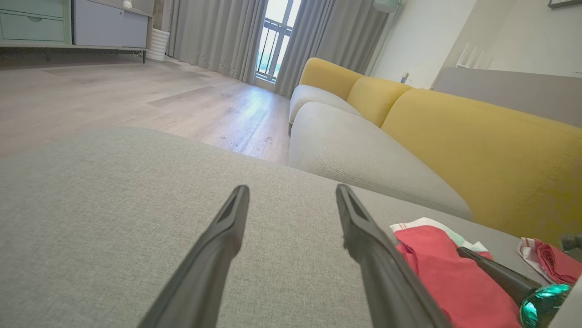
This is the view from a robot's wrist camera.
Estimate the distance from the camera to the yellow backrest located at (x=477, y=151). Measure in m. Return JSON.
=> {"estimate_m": 0.79}
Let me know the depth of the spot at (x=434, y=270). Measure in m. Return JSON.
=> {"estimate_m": 0.21}
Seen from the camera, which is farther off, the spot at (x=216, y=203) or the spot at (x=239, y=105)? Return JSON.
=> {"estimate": "spot at (x=239, y=105)"}
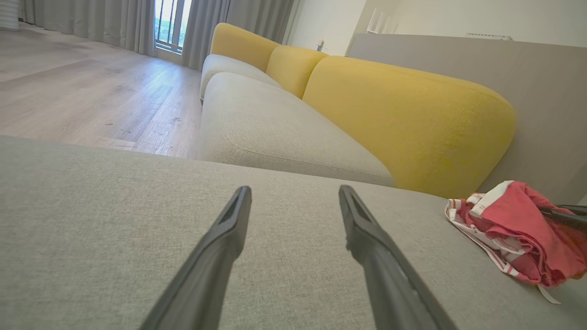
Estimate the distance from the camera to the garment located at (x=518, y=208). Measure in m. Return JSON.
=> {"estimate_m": 0.35}
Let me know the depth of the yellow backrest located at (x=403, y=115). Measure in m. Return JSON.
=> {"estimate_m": 0.77}
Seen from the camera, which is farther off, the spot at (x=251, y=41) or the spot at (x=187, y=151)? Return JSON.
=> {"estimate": "spot at (x=251, y=41)"}
